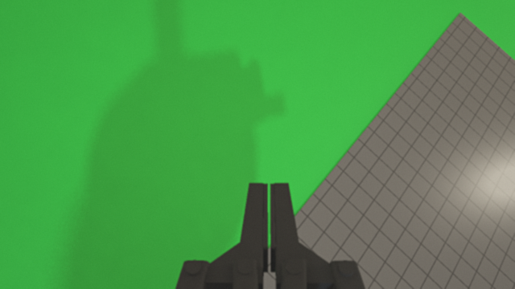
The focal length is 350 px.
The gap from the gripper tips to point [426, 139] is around 20.5 centimetres.
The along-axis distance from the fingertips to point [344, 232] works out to 5.5 centimetres.
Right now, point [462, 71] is 28.2 centimetres from the gripper tips.
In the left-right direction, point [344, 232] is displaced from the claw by 5.4 centimetres to the right.
